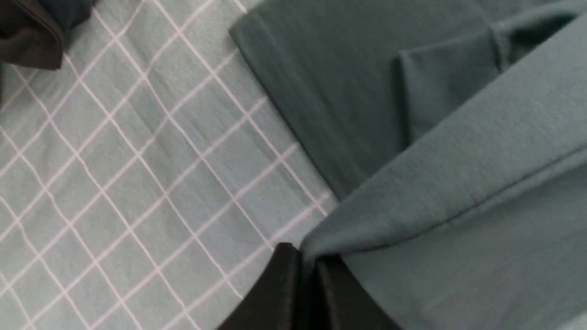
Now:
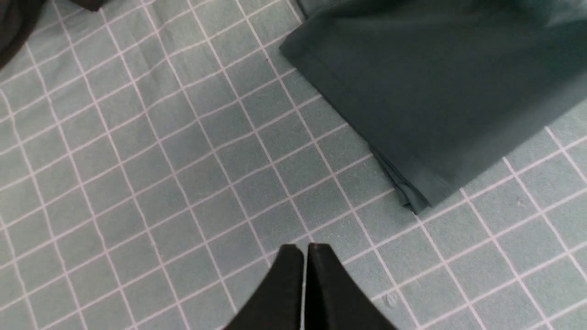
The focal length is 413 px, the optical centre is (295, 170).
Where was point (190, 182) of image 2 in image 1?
[246, 281]
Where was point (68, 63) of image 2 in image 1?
[54, 143]
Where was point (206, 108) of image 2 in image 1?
[240, 177]
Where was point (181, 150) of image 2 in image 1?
[223, 240]
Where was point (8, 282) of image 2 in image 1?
out of view
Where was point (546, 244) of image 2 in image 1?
out of view
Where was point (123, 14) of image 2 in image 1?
[95, 59]
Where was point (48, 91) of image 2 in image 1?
[45, 184]
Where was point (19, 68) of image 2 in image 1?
[4, 158]
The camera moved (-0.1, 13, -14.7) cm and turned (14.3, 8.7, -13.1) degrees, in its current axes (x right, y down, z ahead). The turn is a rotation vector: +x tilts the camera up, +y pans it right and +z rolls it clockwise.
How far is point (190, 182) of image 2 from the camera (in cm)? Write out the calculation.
Match in image 1: (246, 281)
Lens distortion: small
Without the rotation = (246, 281) rotated by (-14.3, -8.7, 13.1) degrees = (131, 384)
Disparity in y = 384 - 182 = 202 px
Pixels from centre = 384 - 170 = 214 px
Depth = (focal length * move down - pixels from centre * move ahead) / disparity = (413 * 13 - 214 * (-14.7)) / 202 = (5369 - (-3145.8)) / 202 = 8514.8 / 202 = 42.2 cm
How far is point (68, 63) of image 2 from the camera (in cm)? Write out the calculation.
Match in image 1: (54, 143)
Lens distortion: small
Without the rotation = (54, 143) rotated by (-14.3, -8.7, 13.1) degrees = (-36, 181)
Disparity in y = 181 - 63 = 118 px
Pixels from centre = 181 - 170 = 11 px
Depth = (focal length * move down - pixels from centre * move ahead) / disparity = (413 * 13 - 11 * (-14.7)) / 118 = (5369 - (-161.7)) / 118 = 5530.7 / 118 = 46.9 cm
